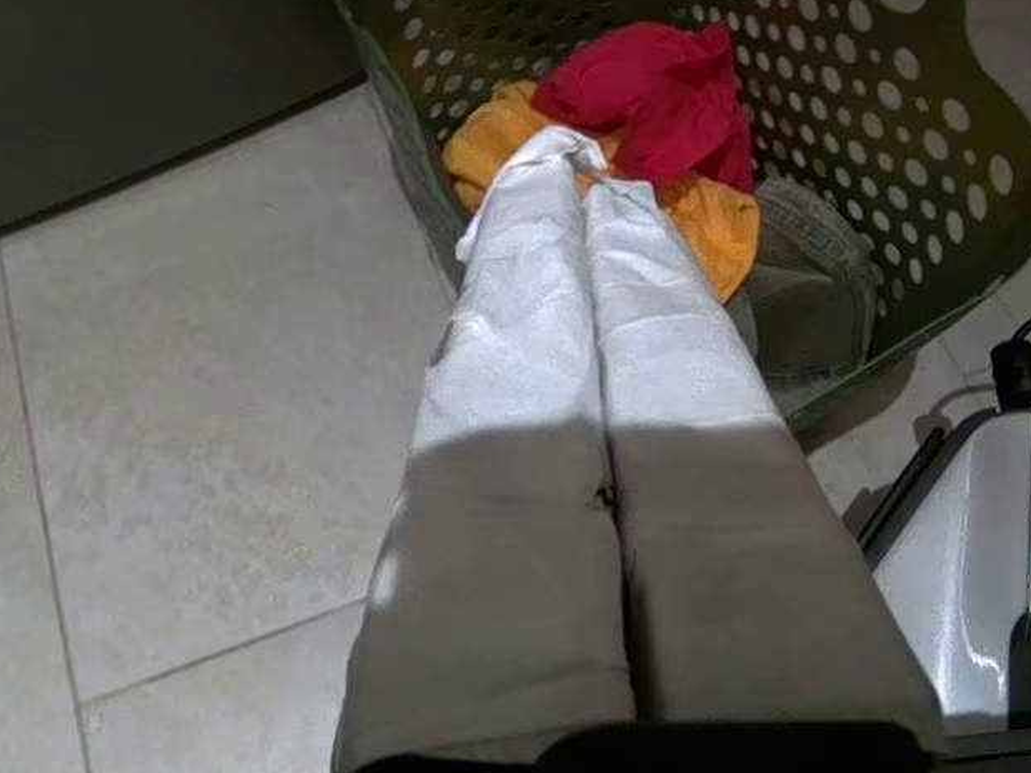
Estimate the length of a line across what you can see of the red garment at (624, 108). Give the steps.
True span: about 13.8 cm
Edges: (538, 110), (742, 106)
Span in the image = sqrt((742 - 538)^2 + (110 - 106)^2) = 204 px
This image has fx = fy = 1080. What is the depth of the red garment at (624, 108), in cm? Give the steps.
Depth = focal length * true span / span in the image = 1080 * 13.8 / 204 = 73.1 cm
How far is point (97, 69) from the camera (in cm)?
76.1
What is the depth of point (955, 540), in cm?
50.5
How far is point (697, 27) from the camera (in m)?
0.778
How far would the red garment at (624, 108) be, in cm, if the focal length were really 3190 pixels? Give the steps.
Depth = focal length * true span / span in the image = 3190 * 13.8 / 204 = 215.8 cm
